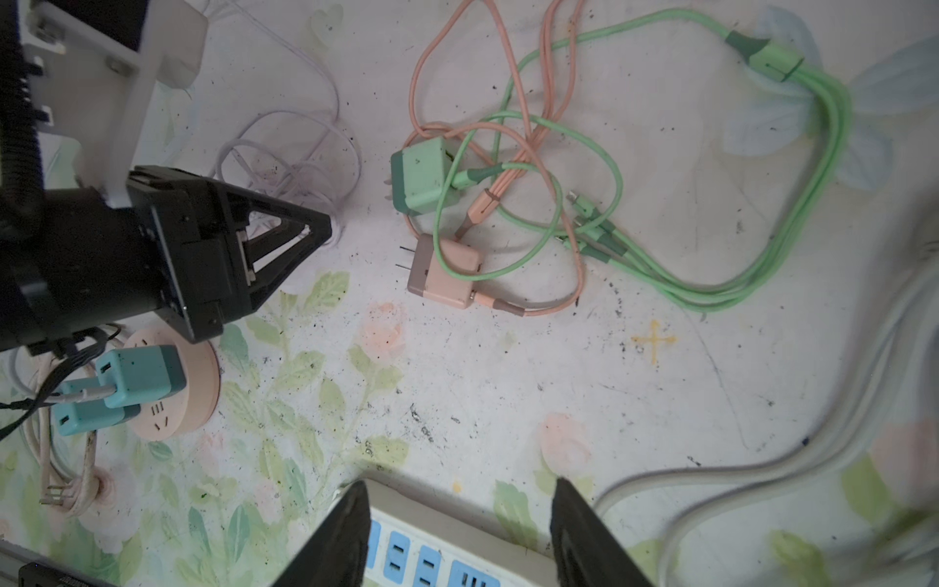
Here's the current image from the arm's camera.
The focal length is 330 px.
How much lateral travel brings the tool tip in line with the round power strip at x=181, y=412 in m? Roughly is fine. Positive means right. Answer: -0.25
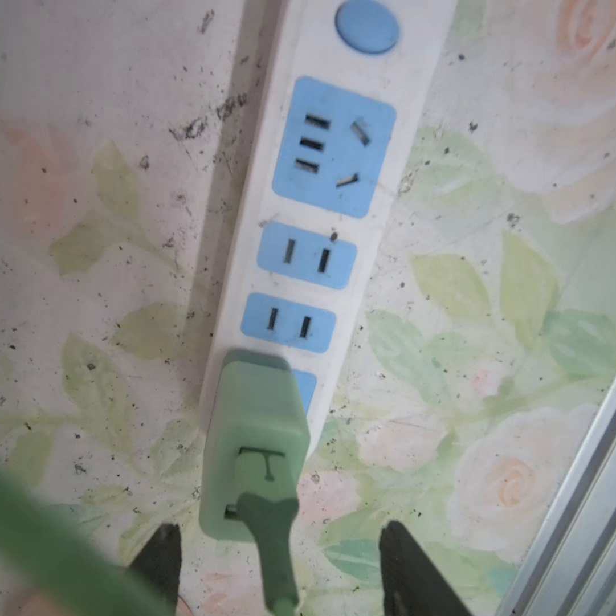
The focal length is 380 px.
How much lateral travel brings the tool tip in line with the power strip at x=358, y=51 in m? Roughly is fine. Count right as positive. Answer: 0.02
